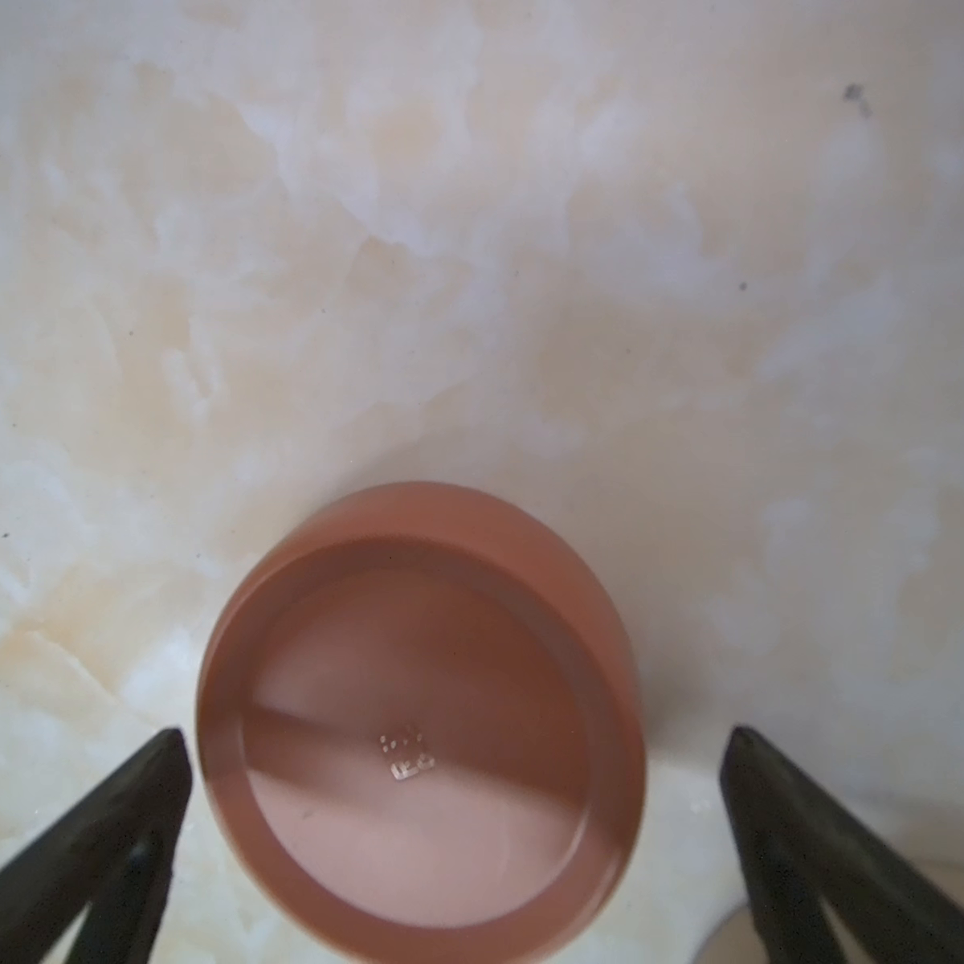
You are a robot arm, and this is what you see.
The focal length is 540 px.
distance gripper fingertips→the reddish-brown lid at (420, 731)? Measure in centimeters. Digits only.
1.2
